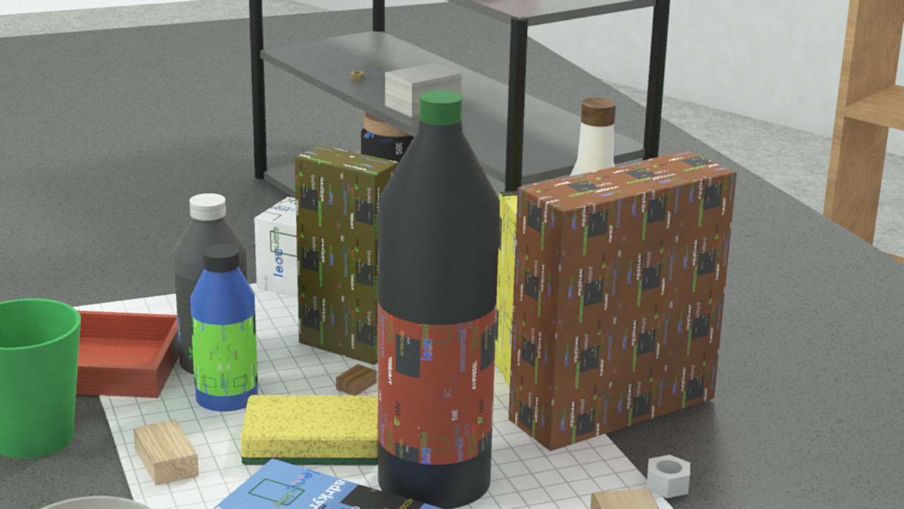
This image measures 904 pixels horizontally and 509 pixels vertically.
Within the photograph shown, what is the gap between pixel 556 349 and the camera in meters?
1.197

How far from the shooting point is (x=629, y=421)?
127.2 cm

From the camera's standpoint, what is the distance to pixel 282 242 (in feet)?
4.847

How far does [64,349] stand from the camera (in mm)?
1186

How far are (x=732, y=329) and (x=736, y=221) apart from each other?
281 mm

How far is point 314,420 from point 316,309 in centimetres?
17.9

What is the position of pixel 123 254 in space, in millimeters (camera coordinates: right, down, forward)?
(-341, 0, 1588)

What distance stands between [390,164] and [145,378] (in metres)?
0.278

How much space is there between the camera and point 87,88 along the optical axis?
211.5cm

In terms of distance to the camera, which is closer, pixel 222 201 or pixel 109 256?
pixel 222 201

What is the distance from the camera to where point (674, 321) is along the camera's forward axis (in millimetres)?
1259

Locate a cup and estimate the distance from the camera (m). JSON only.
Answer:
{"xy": [37, 376], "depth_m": 1.178}

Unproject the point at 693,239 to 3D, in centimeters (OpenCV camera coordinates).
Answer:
(19.5, -1.2, 123.7)

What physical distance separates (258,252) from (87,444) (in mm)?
320

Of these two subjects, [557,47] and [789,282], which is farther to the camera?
[557,47]

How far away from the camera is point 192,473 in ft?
3.889

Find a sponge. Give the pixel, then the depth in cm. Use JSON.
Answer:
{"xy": [311, 430], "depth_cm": 120.7}

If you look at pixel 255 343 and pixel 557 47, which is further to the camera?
pixel 557 47

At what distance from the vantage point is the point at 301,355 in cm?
138.1
